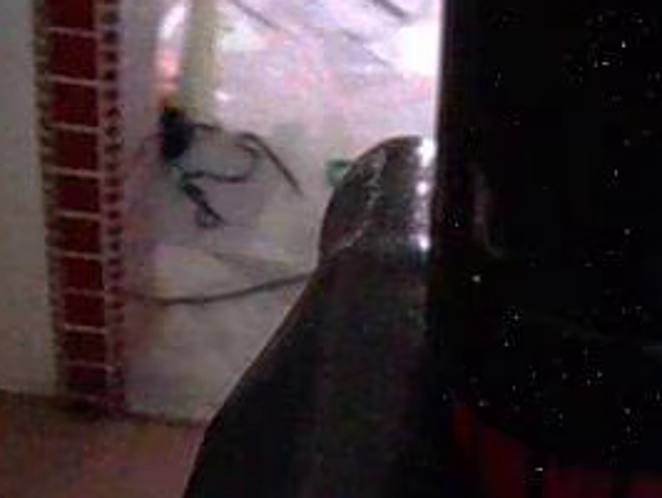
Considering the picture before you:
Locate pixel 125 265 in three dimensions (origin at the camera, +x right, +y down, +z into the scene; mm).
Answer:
(-181, 12, 950)

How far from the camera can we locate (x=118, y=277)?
36.86 inches

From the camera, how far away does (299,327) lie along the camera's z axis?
0.068 metres

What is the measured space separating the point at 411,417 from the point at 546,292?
11 mm

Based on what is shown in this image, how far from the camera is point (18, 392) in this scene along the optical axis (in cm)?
101.9

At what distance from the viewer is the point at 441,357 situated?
0.206ft

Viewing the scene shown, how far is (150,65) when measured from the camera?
90.3 centimetres

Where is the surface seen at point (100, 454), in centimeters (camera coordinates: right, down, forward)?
(-20.2, 18.2, 97.1)

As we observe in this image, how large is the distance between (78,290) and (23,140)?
0.148 meters

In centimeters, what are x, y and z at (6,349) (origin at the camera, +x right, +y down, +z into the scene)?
(-29.3, 8.9, 99.4)

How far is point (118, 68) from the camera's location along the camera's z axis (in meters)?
0.817

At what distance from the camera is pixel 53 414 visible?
1.004 meters

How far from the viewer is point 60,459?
96.5 centimetres

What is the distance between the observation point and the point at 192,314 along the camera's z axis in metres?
1.138
